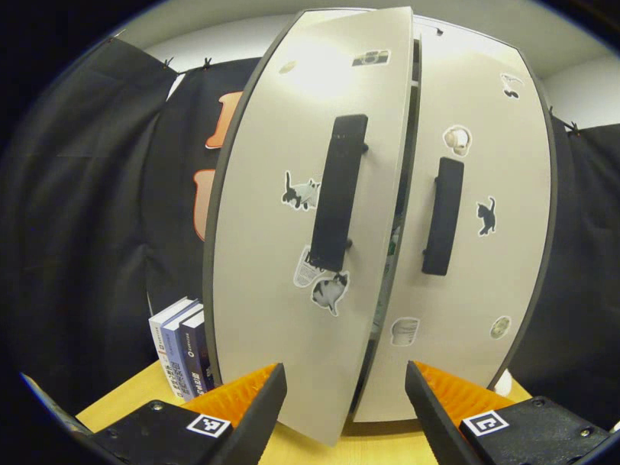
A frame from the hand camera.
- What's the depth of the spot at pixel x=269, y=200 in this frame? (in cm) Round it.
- Estimated at 29 cm.
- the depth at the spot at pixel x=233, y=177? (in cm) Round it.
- Estimated at 31 cm.
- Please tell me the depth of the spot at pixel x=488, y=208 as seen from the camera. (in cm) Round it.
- 24 cm, roughly.
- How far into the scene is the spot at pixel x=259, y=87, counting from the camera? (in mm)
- 302 mm from the camera.
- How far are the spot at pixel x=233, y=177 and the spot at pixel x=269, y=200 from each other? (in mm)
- Somewhere around 70 mm.
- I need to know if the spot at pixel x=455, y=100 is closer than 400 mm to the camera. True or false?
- True
